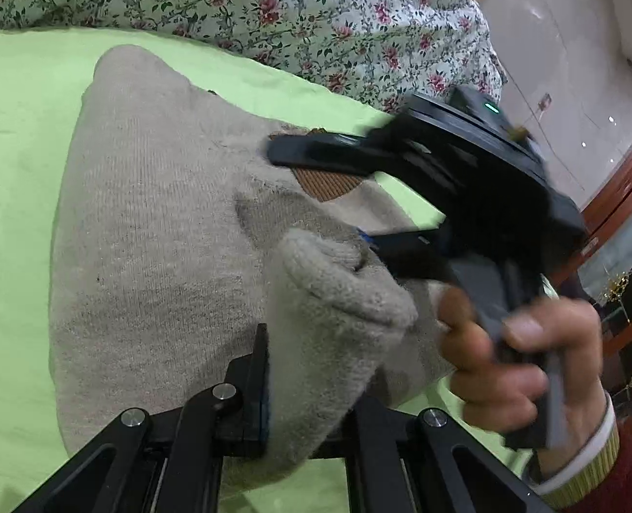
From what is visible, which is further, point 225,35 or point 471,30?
point 471,30

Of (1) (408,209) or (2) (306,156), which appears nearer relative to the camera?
(2) (306,156)

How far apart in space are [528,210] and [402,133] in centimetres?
6.8

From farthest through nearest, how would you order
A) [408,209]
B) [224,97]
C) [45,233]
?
[408,209], [224,97], [45,233]

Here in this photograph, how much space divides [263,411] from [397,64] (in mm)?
633

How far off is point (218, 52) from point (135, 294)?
395mm

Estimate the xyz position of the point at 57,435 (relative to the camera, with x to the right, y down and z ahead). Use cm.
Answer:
(-12.0, 8.8, 8.2)

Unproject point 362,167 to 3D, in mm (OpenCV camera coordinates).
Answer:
(22, -41, 132)

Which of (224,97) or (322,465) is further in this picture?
(224,97)

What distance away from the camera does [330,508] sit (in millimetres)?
137

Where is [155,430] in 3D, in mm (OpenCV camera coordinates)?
(-39, 44, 58)

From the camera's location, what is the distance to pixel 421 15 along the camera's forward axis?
432 mm

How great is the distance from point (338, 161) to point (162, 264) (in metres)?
0.091

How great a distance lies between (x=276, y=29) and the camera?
354mm

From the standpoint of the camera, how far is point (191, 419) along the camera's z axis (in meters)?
0.061

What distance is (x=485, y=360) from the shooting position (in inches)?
4.60

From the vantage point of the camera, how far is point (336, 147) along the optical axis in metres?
0.132

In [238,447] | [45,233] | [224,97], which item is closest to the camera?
[238,447]

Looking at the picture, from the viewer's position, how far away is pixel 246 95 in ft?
1.088

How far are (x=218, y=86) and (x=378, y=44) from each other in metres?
0.334

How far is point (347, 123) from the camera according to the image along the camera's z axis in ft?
1.445

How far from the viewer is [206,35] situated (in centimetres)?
32.7

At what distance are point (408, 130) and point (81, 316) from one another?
0.151m
